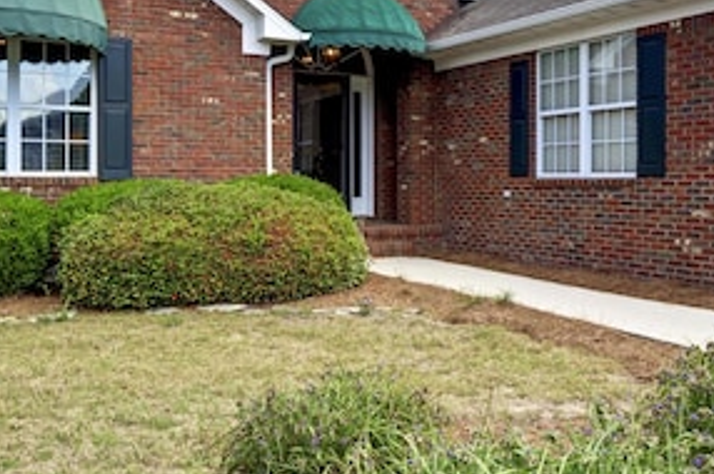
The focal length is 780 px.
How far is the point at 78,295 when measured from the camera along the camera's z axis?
26.1 feet

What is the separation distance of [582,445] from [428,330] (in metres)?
4.09

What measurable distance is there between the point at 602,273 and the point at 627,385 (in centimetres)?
510

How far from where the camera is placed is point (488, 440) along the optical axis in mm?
2968

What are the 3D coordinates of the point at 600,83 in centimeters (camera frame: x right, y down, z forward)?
(322, -203, 987)

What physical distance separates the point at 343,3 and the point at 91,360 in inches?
301

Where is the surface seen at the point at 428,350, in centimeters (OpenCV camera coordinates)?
(56, 85, 604)

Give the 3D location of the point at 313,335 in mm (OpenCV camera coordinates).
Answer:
(-347, 807, 6705)

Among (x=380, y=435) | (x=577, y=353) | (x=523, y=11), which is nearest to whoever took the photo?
(x=380, y=435)

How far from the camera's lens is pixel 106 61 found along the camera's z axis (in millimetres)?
10185

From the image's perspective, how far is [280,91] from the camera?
11633 millimetres

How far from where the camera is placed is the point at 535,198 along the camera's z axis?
433 inches

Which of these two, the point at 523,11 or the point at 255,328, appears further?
the point at 523,11

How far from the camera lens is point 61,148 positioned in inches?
403

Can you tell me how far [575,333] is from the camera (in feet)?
21.6

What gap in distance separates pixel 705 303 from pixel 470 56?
5.78 metres

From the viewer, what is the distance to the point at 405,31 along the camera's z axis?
38.9ft

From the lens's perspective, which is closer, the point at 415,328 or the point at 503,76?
the point at 415,328

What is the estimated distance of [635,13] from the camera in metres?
9.02

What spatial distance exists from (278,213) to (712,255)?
4.84m

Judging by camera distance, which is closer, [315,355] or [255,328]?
[315,355]

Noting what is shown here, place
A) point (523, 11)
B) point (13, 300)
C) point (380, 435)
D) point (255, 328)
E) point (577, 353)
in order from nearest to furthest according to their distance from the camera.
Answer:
point (380, 435) → point (577, 353) → point (255, 328) → point (13, 300) → point (523, 11)

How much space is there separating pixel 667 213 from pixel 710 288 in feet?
3.28
